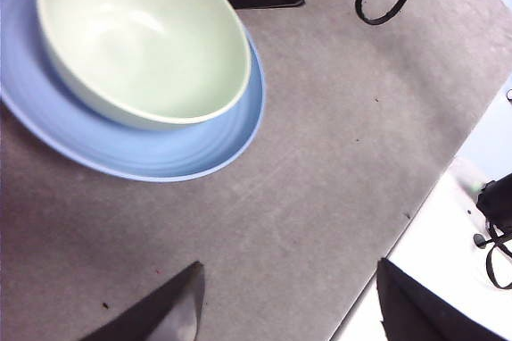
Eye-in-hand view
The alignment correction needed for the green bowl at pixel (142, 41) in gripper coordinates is 4.9 inches left and 2.2 inches up.
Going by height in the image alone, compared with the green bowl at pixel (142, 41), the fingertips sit lower.
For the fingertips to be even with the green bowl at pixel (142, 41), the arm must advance 9.9 inches.
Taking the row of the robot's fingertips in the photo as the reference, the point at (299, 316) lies below it.
